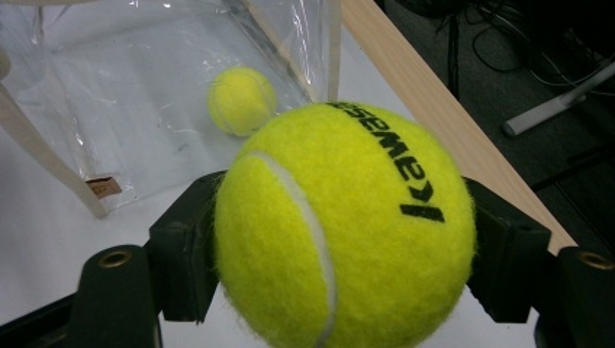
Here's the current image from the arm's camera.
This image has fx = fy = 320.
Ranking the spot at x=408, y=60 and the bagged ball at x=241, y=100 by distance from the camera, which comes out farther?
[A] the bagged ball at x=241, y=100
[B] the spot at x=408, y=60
[B]
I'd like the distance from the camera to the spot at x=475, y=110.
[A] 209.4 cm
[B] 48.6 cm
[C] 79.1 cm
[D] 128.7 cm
[D]
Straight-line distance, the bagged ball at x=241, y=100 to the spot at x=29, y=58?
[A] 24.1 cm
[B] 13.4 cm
[A]
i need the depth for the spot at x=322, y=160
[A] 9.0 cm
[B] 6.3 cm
[B]
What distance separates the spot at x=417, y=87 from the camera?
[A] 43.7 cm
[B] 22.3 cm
[A]
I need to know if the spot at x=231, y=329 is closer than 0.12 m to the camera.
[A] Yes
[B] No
[B]
